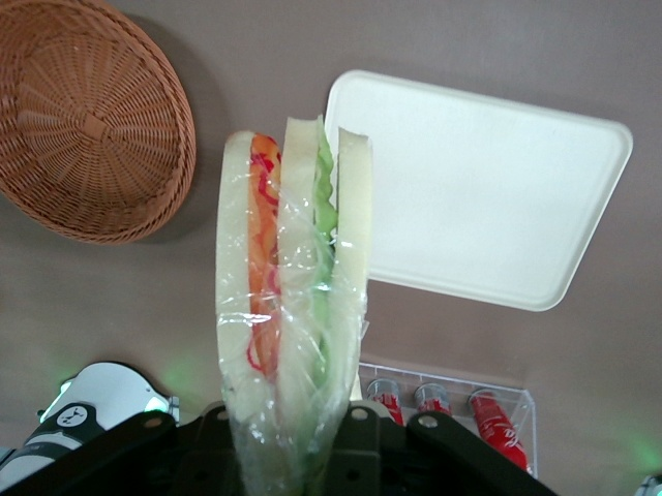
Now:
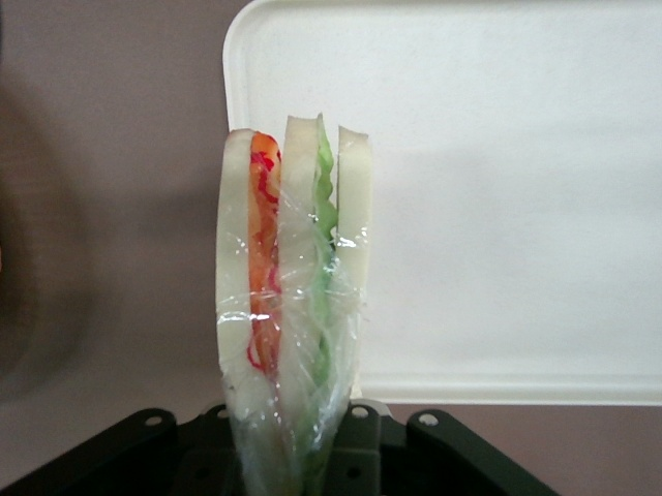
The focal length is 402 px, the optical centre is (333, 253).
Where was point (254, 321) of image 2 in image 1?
moved
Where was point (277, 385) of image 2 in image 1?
moved
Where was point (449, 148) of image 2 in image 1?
[424, 155]
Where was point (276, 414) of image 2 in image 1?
moved
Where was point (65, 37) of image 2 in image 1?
[256, 63]
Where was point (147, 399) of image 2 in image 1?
hidden
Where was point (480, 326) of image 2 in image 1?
[422, 246]
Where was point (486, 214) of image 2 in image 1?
[436, 190]
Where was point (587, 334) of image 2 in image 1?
[473, 261]
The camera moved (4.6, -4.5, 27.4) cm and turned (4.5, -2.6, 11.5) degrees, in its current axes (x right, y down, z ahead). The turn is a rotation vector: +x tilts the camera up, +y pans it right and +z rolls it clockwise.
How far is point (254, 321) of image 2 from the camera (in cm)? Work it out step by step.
Same point in image 1: it moved, so can't triangulate
Depth ≈ 12.0 cm
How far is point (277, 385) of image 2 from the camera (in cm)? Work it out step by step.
Same point in image 1: it moved, so can't triangulate
Depth ≈ 11.2 cm
